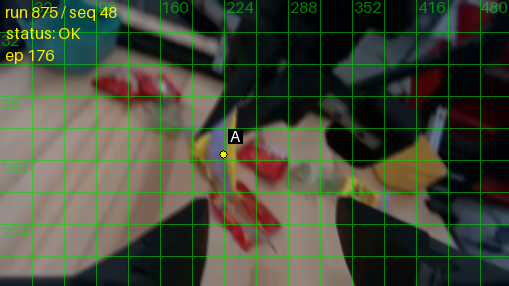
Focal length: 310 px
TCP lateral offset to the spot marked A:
Left by 1.9 cm.
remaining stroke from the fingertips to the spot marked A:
4.6 cm.
